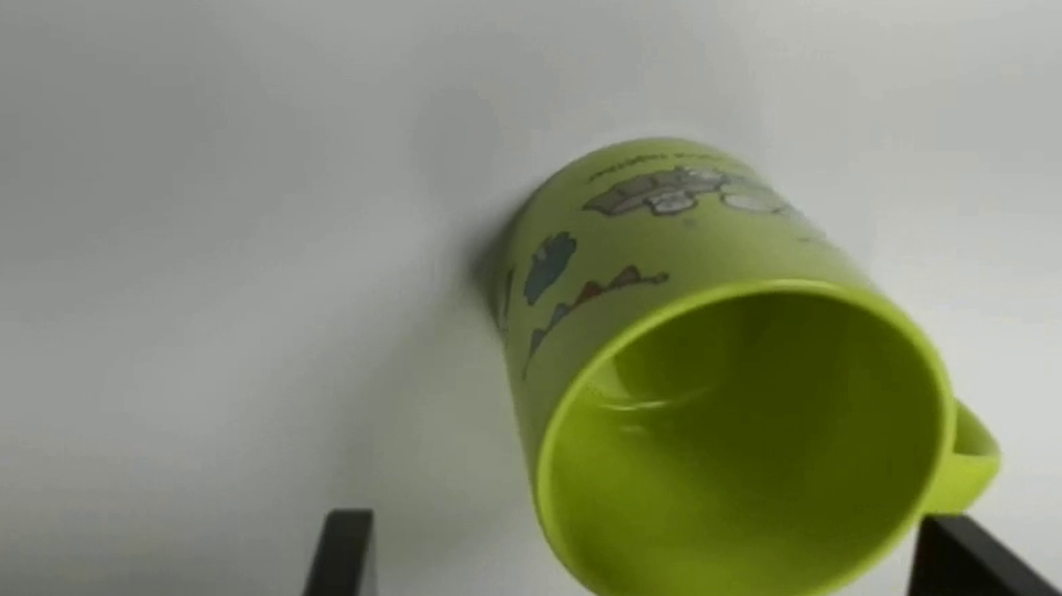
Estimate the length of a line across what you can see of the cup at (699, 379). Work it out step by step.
True size: about 12.1 cm
Edge pixels: (564, 169), (834, 590)
Size in pixels = sqrt((834 - 564)^2 + (590 - 169)^2) = 500 px
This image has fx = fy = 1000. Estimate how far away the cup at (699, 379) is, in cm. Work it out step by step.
Depth = focal length * true size / size in pixels = 1000 * 12.1 / 500 = 24.2 cm
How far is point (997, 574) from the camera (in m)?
0.135
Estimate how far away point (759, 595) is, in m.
0.224
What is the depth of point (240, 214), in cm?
26.3
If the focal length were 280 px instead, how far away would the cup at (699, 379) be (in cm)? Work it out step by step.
Depth = focal length * true size / size in pixels = 280 * 12.1 / 500 = 6.8 cm
